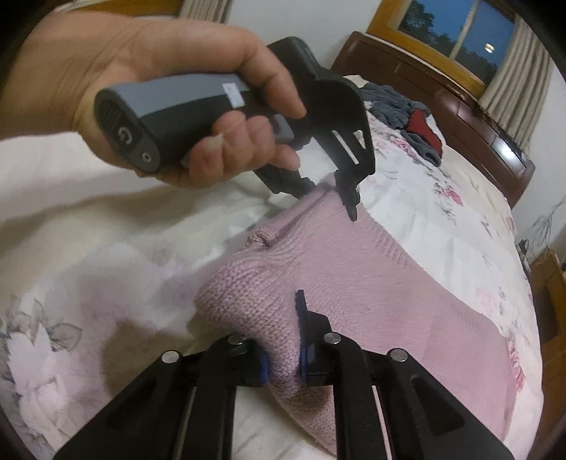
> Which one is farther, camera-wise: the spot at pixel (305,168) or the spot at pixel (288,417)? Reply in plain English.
That would be the spot at pixel (305,168).
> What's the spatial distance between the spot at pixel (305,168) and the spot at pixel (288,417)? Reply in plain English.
Straight line: 31.3 cm.
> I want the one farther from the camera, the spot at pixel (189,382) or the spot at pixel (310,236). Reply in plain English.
The spot at pixel (310,236) is further.
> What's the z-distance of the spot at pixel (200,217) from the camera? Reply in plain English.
Roughly 18.4 cm from the viewpoint.
